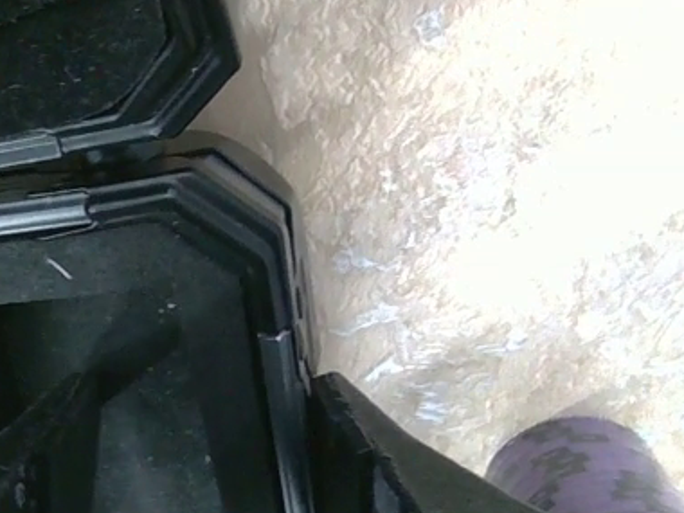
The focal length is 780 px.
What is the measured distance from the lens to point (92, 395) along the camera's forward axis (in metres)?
0.131

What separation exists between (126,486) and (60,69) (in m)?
0.088

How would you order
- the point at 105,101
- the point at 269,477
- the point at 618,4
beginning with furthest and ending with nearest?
the point at 618,4, the point at 269,477, the point at 105,101

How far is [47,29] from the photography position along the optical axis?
0.105 metres

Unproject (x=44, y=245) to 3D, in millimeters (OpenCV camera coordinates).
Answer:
(-45, -2, 113)

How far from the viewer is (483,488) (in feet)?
0.305

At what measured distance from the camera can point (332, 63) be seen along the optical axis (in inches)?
6.17

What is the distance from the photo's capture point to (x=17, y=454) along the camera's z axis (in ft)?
0.305

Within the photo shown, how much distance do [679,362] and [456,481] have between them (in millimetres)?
105

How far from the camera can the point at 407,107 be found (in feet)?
0.526

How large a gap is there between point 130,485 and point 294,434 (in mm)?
47

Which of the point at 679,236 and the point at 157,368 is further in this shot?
the point at 679,236

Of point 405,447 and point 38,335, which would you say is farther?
point 38,335

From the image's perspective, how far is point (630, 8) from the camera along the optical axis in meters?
0.156

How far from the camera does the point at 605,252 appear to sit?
6.78 inches

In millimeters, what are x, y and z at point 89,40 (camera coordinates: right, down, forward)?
(-34, -29, 103)

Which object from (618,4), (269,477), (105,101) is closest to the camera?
(105,101)

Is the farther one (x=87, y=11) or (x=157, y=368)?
(x=157, y=368)

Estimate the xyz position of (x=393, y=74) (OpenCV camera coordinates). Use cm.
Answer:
(0.9, -3.5, 15.8)

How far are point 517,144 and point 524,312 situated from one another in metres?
0.036

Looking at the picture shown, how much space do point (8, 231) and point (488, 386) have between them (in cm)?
11.3

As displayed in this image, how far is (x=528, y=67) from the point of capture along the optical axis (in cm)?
15.9
